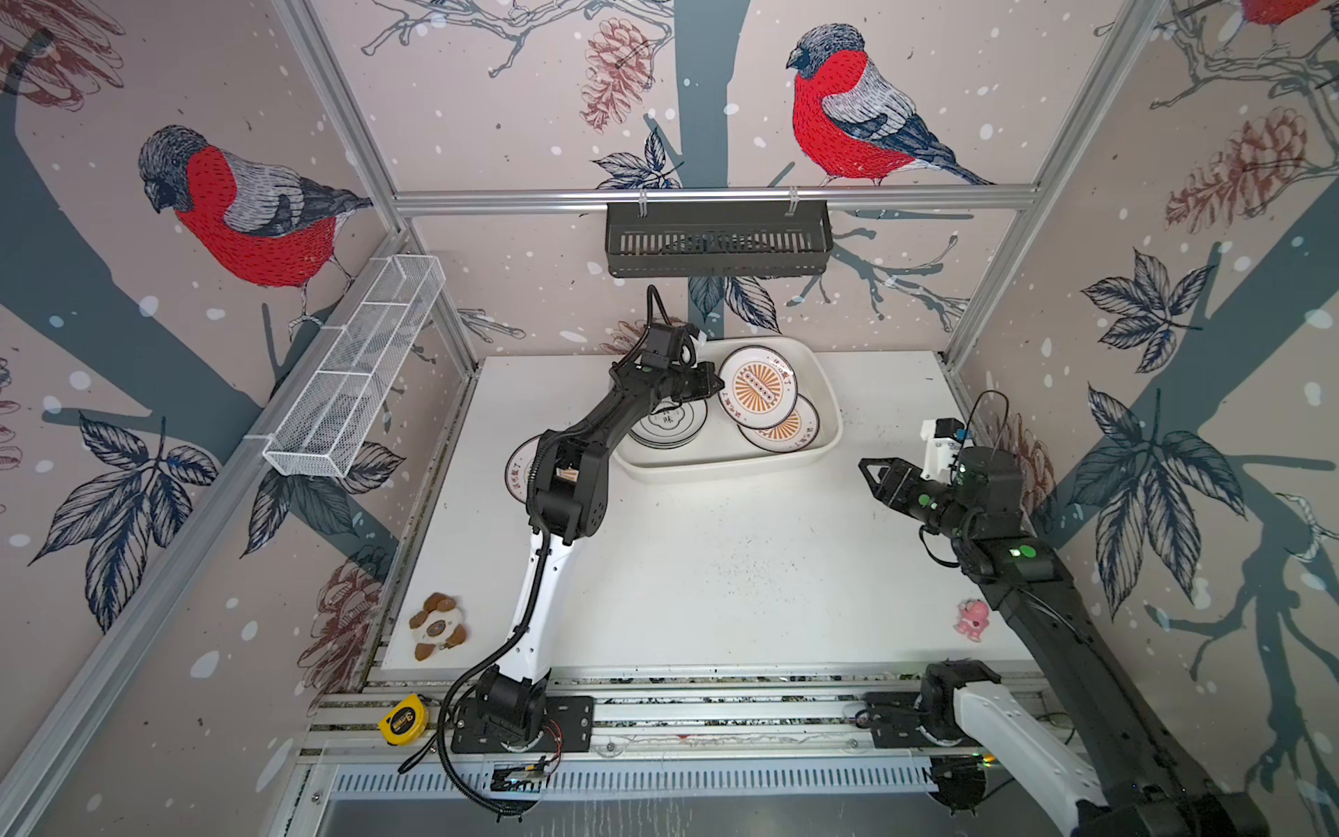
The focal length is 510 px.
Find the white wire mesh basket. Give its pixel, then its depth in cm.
(321, 432), 71.6 cm
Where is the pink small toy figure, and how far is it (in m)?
(974, 613), 0.833 m
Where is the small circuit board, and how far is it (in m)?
(520, 780), 0.728 m
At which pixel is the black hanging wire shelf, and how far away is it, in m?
(684, 238), 1.080 m
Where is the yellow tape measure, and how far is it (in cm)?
(404, 722), 73.7 cm
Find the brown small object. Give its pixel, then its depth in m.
(439, 626), 0.816 m
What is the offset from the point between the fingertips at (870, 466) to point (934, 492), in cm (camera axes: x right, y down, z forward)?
4.0, 1.9, -12.2
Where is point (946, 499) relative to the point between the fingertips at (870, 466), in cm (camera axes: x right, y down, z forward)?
5.0, 2.5, -13.4
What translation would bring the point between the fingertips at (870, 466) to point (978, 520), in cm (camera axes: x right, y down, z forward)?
4.8, 3.5, -20.8
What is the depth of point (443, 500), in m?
1.00
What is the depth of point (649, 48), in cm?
79.6
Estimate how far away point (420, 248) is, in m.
1.02
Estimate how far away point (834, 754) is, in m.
0.73
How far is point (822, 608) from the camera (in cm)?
86.7
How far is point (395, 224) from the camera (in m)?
0.96
